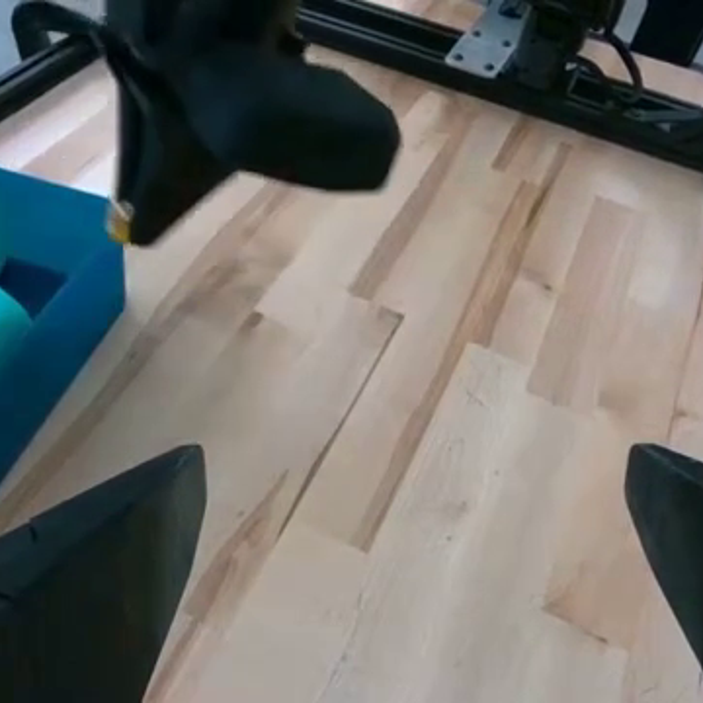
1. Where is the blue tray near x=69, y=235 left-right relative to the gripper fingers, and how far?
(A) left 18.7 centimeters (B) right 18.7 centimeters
A
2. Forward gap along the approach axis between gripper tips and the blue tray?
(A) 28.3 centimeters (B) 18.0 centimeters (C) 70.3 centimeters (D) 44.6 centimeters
A
